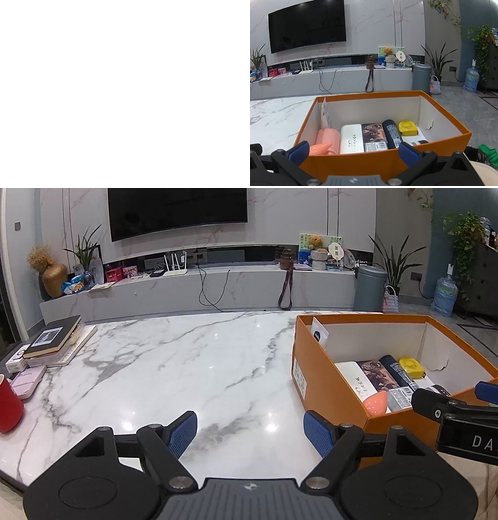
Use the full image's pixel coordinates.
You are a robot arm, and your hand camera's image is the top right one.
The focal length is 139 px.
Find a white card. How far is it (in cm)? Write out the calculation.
Pixel: (325, 114)
Endpoints: (324, 98), (325, 128)
Size in the image = √((325 − 324)² + (128 − 98)²) = 30 px
Physical size ≈ 7.1 cm
Distance from the camera = focal length × physical size / size in the image = 139 × 7.1 / 30 = 32.9 cm
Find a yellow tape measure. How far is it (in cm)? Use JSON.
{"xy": [408, 130], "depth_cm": 35.2}
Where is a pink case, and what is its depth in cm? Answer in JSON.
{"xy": [327, 138], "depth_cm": 28.9}
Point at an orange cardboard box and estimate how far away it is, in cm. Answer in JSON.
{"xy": [381, 163], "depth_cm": 16.8}
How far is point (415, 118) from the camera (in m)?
0.392
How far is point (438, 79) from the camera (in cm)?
171.3
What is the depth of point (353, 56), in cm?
190.3
